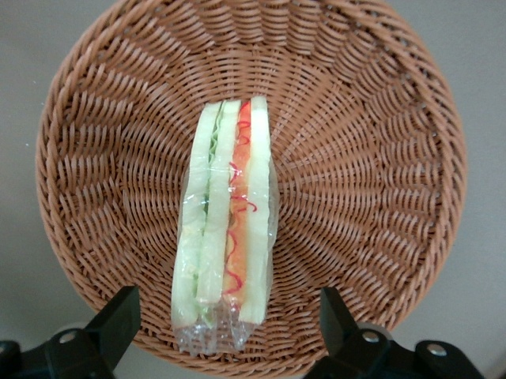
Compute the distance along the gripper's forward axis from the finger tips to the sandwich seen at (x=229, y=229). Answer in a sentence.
Projected onto the approach axis, the distance from the fingertips to the sandwich seen at (x=229, y=229) comes to 0.8 cm.
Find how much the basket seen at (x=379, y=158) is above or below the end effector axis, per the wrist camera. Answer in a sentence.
In the end effector frame, the vertical misalignment between the approach axis and the basket seen at (x=379, y=158) is 6.6 cm up.
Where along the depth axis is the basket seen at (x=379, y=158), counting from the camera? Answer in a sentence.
The camera sees the basket seen at (x=379, y=158) at a depth of 24.3 cm.
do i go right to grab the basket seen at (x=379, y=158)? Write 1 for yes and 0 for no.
1
